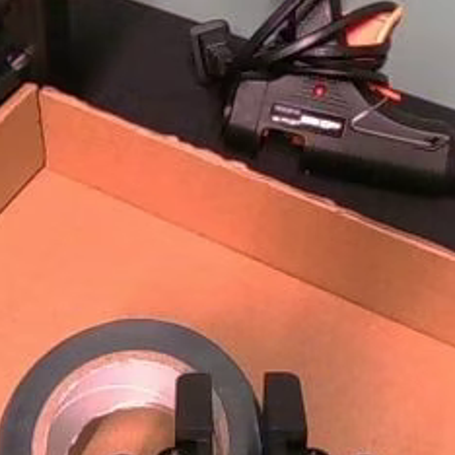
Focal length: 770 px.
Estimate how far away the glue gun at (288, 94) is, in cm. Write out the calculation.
Physical size ≈ 8.2 cm
Edge pixels: (224, 136), (402, 21)
Size in the image = √((402 − 224)² + (136 − 21)²) = 212 px
Depth = focal length × physical size / size in the image = 770 × 8.2 / 212 = 29.8 cm
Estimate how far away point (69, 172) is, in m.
0.292
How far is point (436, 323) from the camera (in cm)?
25.2
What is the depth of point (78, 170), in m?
0.289
